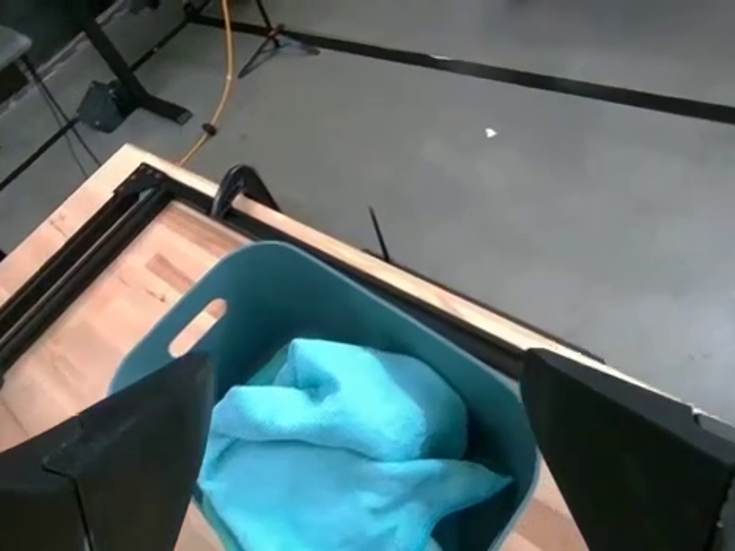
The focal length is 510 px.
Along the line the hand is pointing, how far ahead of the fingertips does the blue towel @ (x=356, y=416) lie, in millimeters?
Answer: 163 mm
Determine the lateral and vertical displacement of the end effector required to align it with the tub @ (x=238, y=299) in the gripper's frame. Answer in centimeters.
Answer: left by 8.2 cm; down by 10.4 cm
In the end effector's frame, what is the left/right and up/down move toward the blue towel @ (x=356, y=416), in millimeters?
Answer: right by 9 mm; down by 126 mm
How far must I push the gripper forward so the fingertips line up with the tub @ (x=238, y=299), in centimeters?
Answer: 29.5 cm
